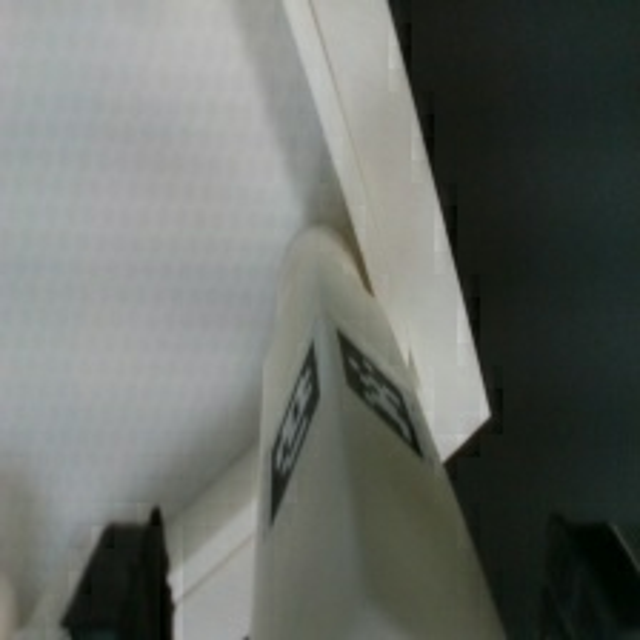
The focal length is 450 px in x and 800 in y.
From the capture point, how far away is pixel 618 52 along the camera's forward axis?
17.7 centimetres

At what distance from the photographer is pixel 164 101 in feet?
0.536

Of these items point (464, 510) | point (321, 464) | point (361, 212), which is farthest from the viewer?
point (464, 510)

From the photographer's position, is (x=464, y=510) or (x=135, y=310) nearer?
(x=135, y=310)

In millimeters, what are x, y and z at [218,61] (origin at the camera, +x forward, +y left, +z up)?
(163, 38, 51)

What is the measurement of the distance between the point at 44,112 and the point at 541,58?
18.4cm

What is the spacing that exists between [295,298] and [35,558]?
0.447 feet

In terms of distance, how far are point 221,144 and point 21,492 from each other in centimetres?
11.6

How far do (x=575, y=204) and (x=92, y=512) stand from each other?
21.3 cm

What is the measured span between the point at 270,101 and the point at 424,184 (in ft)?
0.194

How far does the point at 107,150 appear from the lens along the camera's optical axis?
16.4 centimetres

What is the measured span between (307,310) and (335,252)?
0.038m

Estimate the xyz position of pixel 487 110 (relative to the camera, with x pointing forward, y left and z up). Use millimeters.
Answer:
(176, -63, 45)

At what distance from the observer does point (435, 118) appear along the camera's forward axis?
0.573ft

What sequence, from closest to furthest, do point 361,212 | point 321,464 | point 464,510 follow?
point 321,464 → point 361,212 → point 464,510

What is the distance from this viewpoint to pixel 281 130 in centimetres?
16.9

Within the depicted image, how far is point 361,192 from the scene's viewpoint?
150mm

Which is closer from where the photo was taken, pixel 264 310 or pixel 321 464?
pixel 321 464

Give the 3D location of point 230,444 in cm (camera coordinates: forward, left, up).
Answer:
(19.0, 4.0, -3.1)

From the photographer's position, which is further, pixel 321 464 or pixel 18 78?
pixel 18 78

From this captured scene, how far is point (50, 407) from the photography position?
0.589 feet

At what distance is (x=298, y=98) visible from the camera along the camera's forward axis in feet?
0.551

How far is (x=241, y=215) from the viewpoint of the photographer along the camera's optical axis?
17.4 cm
